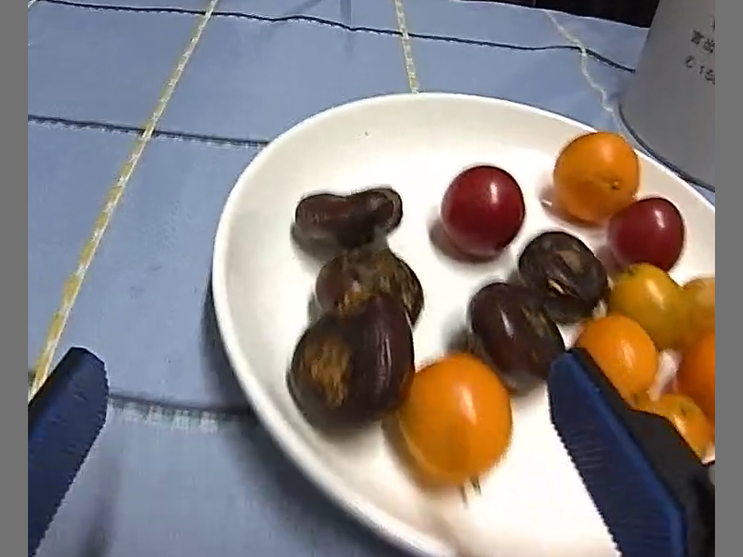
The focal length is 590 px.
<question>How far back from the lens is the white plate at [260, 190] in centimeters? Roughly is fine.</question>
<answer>23 cm.</answer>
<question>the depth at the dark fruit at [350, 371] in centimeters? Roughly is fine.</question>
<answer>17 cm.</answer>
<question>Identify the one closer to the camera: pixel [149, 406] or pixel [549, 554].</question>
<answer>Pixel [549, 554].</answer>
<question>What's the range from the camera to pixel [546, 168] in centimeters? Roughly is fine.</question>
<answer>31 cm.</answer>
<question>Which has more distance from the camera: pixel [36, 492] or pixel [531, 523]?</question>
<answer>Pixel [531, 523].</answer>
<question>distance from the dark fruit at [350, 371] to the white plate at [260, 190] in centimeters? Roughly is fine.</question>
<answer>10 cm.</answer>
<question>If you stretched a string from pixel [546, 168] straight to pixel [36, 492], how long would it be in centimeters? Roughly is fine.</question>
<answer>29 cm.</answer>
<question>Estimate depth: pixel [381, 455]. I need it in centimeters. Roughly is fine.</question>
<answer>18 cm.</answer>
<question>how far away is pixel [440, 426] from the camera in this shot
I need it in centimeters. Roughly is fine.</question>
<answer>17 cm.</answer>
